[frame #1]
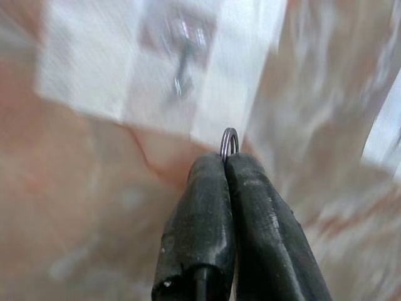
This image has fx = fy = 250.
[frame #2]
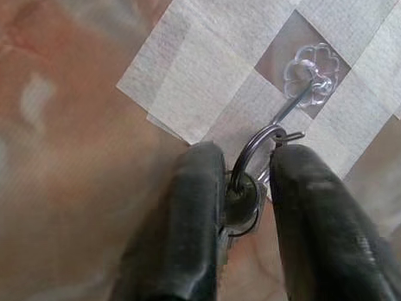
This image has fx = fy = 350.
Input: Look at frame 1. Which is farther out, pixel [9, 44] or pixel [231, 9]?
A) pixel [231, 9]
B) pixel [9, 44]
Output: A) pixel [231, 9]
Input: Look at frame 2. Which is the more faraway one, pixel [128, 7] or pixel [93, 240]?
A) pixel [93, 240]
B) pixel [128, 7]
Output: A) pixel [93, 240]
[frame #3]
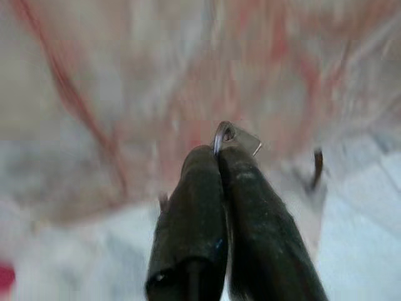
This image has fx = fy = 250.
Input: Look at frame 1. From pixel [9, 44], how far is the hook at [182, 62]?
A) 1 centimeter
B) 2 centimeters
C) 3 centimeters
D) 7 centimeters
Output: D) 7 centimeters
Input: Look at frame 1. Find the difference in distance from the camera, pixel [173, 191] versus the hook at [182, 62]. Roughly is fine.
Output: 2 centimeters
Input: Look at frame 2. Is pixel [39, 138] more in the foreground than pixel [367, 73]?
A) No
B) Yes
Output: B) Yes
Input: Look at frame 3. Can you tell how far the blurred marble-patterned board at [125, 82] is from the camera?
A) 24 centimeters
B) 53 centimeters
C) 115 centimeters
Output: A) 24 centimeters
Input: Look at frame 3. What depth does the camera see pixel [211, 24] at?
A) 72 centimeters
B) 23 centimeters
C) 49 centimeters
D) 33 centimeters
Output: B) 23 centimeters
